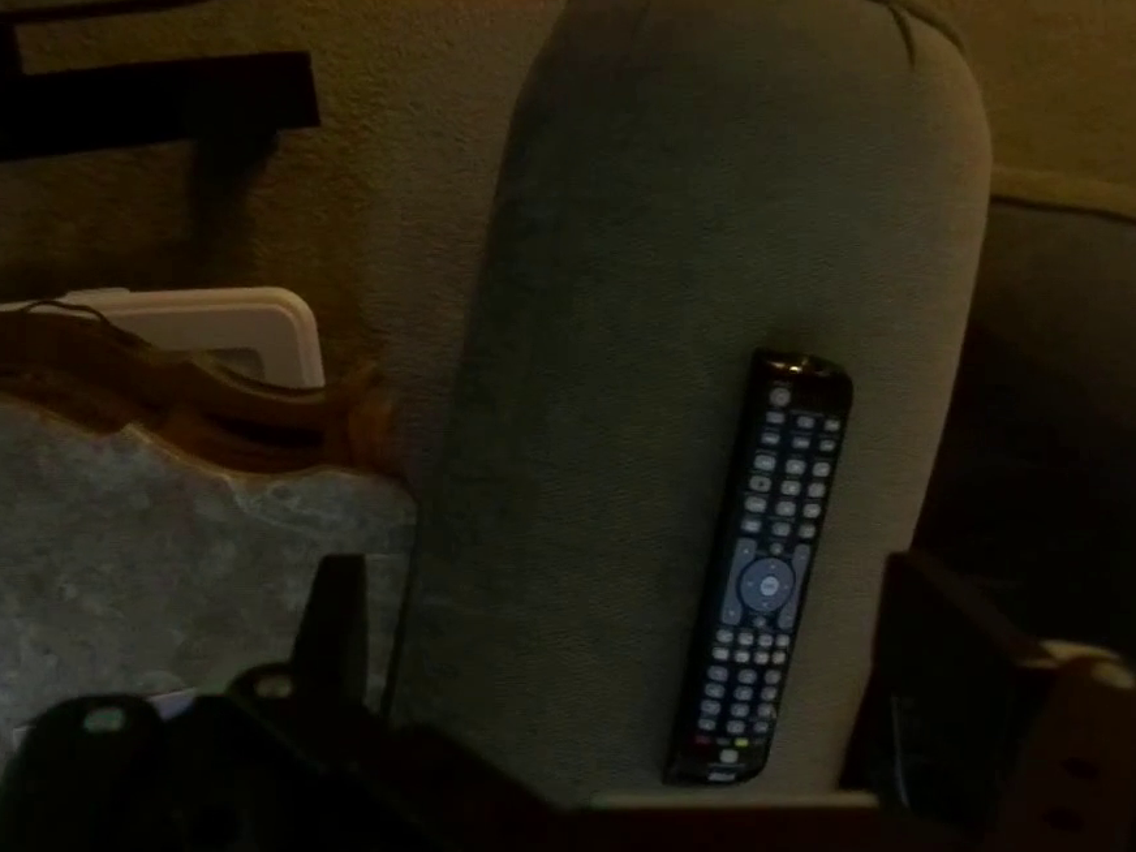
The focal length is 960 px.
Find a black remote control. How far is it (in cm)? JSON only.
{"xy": [799, 394], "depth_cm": 41.5}
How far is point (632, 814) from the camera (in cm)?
8.2
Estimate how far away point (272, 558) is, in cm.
57.5
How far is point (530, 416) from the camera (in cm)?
46.3
